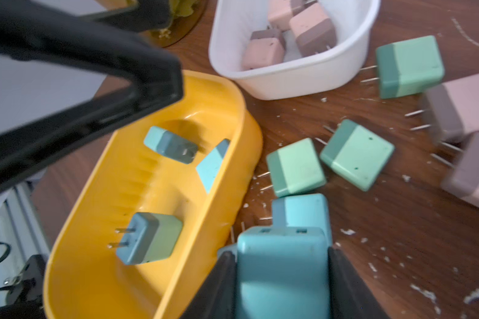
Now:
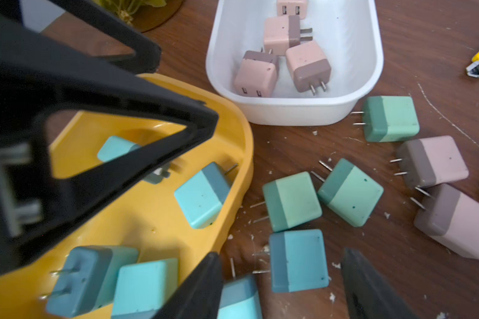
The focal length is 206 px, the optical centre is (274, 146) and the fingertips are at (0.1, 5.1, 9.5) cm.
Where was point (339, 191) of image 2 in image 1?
[341, 153]
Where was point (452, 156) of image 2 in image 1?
out of view
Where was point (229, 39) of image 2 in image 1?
[235, 24]
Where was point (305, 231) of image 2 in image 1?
[306, 195]
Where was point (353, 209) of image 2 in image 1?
[355, 171]
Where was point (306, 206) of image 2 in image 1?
[306, 171]
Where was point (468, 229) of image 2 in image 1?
out of view
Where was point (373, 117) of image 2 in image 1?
[382, 69]
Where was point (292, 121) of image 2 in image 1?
[296, 90]
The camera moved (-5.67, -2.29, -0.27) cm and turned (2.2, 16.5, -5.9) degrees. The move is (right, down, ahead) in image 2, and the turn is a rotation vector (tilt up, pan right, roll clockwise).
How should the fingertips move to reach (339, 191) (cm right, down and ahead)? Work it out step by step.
In image 1: (341, 153)
Lens distortion: small
With the camera's turn undone = (341, 153) rotated by (-2.2, -16.5, 5.9) degrees = (278, 164)
Shift in x = 278 - 339 = -61 px
Pixels from centre = 278 - 274 = 4 px
Depth = (focal length * move right - pixels from centre * move ahead) / shift = (206 * (-5.67) - 4 * (-0.27)) / (-61) = (-1168.02 - (-1.08)) / (-61) = -1166.94 / (-61) = 19.1 cm
Right of the camera ≈ 6.1 cm
Down from the camera ≈ 3.9 cm
From the fingertips = (right, down, depth) - fingertips = (6.1, 3.9, 19.1) - (0.1, 5.1, 9.5) = (6.0, -1.2, 9.6) cm
Between the fingers? no
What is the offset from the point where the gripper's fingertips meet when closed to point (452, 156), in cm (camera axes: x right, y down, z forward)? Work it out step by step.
In image 1: out of view, so can't triangulate
Depth ≈ 19.7 cm
Right of the camera = (x - centre x) * depth / focal length = (452 - 274) * 19.7 / 206 = 17.0 cm
Down from the camera = (y - centre y) * depth / focal length = (156 - 146) * 19.7 / 206 = 1.0 cm
From the fingertips = (right, down, depth) - fingertips = (17.0, 1.0, 19.7) - (0.1, 5.1, 9.5) = (16.9, -4.1, 10.2) cm
Between the fingers? no
